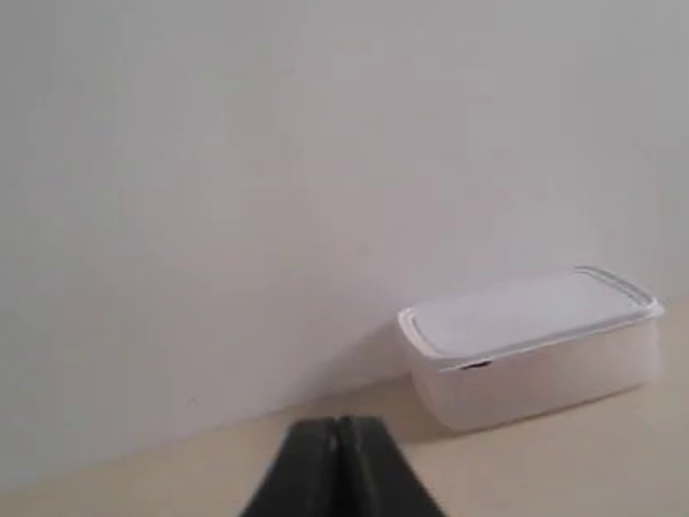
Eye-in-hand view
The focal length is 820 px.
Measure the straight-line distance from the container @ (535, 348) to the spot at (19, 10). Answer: 43.5 cm
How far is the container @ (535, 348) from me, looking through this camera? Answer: 58.8 cm
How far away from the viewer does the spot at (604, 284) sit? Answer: 68.3 cm
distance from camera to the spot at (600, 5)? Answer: 67.0 cm
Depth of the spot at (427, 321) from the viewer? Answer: 67.5 cm
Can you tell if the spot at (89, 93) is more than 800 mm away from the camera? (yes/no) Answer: no
